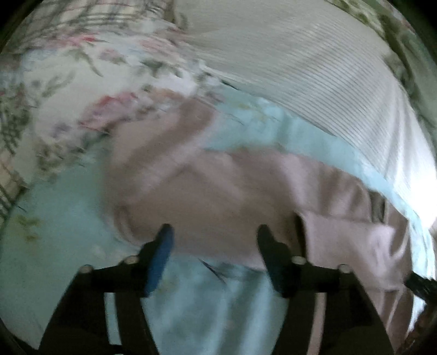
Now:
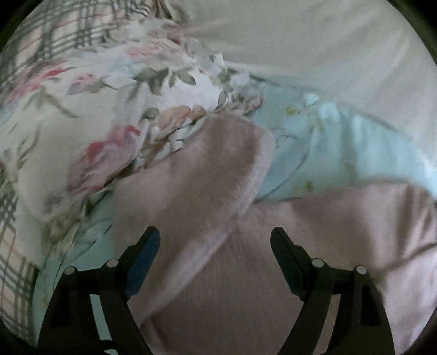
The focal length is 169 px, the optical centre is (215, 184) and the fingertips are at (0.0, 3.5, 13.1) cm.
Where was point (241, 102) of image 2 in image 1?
[209, 96]
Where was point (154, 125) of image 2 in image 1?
[148, 96]
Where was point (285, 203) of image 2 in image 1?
[226, 154]
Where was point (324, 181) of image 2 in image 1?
[257, 148]
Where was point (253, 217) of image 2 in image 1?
[203, 159]
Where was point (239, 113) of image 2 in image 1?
[207, 102]
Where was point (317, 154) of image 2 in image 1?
[255, 134]
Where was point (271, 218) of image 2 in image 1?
[215, 160]
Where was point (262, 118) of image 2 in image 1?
[222, 107]
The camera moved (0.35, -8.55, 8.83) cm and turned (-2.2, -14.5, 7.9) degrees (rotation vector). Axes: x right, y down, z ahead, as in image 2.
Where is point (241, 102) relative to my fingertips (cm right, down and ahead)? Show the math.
Same point in image 1: (209, 96)
Lens distortion: too large to triangulate
Depth by eye: about 26.2 cm
Right of the camera: about 4.5 cm
Down from the camera: about -13.9 cm
From the fingertips = (right, down, depth) - fingertips = (4.5, -13.9, 26.2) - (0.0, 3.5, 13.1) = (4.5, -17.4, 13.1) cm
Between the fingers? no
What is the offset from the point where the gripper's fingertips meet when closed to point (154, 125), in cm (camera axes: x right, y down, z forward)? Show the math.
Same point in image 1: (148, 96)
Lens distortion: too large to triangulate
Depth by eye: about 20.9 cm
Right of the camera: about -8.1 cm
Down from the camera: about -8.0 cm
From the fingertips = (right, down, depth) - fingertips = (-8.1, -8.0, 20.9) - (0.0, 3.5, 13.1) = (-8.1, -11.5, 7.8) cm
Between the fingers? no
